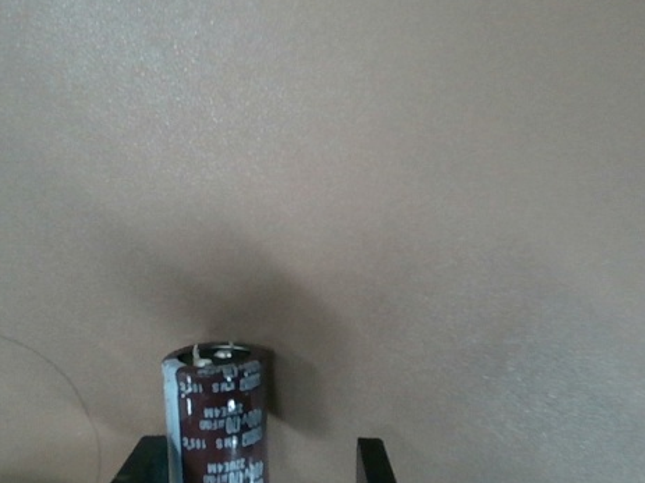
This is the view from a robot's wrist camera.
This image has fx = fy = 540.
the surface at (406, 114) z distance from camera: 6.6 in
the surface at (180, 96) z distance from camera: 6.4 in
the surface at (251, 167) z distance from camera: 6.5 in
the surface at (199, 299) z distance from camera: 6.6 in
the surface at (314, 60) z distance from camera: 6.4 in
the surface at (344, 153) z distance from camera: 6.6 in
